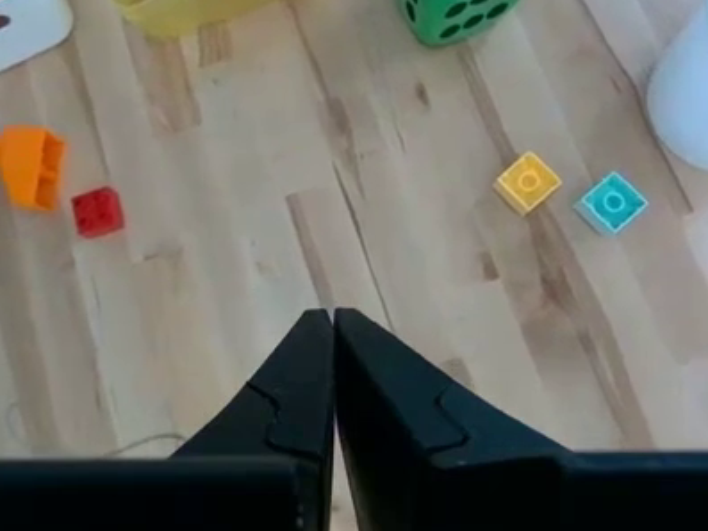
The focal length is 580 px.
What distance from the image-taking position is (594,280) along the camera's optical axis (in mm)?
437

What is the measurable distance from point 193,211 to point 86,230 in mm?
84

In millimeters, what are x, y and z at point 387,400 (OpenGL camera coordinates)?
(4, -16, -73)

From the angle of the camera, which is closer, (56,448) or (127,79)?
(56,448)

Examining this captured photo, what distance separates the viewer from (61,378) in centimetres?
43.2

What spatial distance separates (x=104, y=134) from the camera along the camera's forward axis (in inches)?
18.09

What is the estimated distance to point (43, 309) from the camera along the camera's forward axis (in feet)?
1.443

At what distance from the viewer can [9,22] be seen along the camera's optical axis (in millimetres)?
422

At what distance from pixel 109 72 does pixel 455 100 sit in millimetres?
287

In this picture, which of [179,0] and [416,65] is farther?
[416,65]

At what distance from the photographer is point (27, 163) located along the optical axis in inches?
16.78

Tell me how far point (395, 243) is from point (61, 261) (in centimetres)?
26.5

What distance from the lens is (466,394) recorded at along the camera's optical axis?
74mm

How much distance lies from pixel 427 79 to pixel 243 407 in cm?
43.0

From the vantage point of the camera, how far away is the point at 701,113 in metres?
0.388

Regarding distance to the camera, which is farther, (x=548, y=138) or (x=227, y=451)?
(x=548, y=138)

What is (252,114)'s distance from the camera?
18.11 inches

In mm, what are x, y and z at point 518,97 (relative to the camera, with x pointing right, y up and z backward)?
(124, 129, -458)

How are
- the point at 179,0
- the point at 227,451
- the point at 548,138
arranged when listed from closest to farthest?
the point at 227,451 → the point at 179,0 → the point at 548,138

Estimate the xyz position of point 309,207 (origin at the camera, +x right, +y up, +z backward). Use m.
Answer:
(-0.035, 0.045, -0.448)

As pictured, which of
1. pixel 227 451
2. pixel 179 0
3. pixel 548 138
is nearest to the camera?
pixel 227 451

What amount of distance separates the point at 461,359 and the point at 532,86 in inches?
8.45

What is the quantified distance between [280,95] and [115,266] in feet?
0.626
